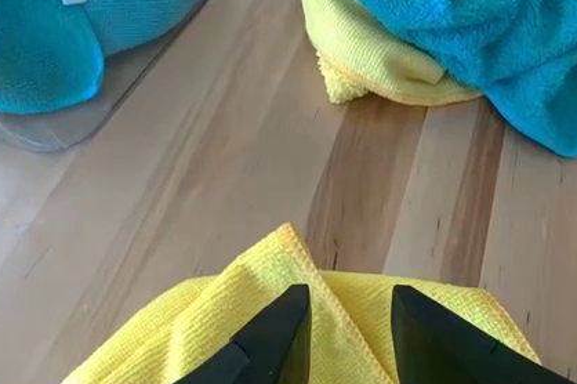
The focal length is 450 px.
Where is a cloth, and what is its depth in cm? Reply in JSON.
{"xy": [507, 31], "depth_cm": 23.1}
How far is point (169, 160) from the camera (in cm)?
24.1
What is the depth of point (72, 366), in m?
0.193
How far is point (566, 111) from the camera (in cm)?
23.5
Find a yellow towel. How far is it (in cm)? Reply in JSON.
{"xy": [369, 62], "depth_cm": 23.4}
